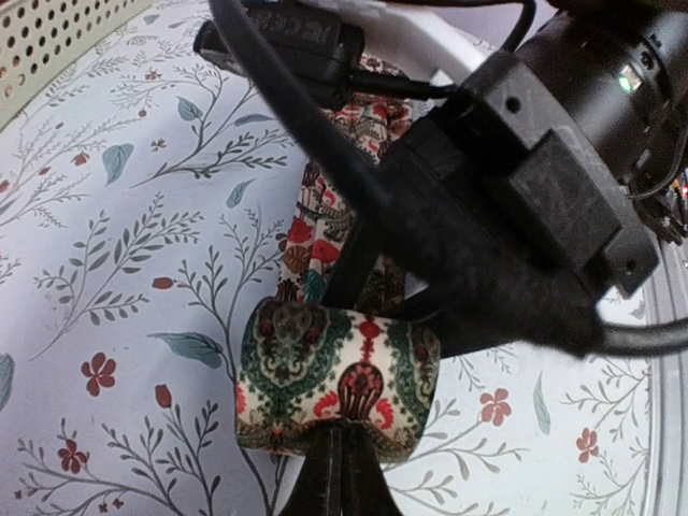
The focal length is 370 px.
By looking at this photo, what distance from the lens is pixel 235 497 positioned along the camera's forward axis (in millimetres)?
106

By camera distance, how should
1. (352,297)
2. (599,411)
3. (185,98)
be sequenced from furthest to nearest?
(185,98) > (599,411) > (352,297)

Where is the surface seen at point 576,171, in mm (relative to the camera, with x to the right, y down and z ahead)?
(47, -16, 62)

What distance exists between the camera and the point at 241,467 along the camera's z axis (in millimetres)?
113

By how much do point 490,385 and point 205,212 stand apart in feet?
0.518

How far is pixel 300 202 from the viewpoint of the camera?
18.2 cm

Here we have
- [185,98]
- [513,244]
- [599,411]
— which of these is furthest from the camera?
[185,98]

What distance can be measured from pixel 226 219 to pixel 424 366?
122 millimetres

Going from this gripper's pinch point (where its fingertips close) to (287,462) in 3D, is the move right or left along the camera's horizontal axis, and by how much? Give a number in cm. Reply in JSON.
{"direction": "left", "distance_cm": 2.0}

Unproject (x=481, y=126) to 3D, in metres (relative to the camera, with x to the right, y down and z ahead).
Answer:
(0.030, -0.028, 0.073)

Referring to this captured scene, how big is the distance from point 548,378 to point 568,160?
0.459 ft

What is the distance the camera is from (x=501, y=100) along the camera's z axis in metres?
0.061

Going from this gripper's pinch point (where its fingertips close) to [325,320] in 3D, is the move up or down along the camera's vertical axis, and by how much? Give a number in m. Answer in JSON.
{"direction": "up", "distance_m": 0.036}

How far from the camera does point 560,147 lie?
0.061m

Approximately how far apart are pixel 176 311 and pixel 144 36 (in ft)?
0.920

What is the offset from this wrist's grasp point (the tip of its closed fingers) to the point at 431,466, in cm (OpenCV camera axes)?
(3.6, 3.3, 3.2)

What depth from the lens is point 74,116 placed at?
192 mm

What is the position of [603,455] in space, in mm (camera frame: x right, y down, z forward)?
(137, 105, 137)

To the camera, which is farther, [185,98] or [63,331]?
[185,98]

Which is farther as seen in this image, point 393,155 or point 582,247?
point 393,155

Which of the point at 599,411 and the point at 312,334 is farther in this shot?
the point at 599,411

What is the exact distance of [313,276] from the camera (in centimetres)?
15.6

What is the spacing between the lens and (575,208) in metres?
0.063

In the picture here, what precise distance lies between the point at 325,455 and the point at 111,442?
9.0 centimetres

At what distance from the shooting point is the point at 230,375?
13.1 cm

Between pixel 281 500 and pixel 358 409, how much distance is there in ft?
0.208

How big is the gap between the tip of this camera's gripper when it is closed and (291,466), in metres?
0.039
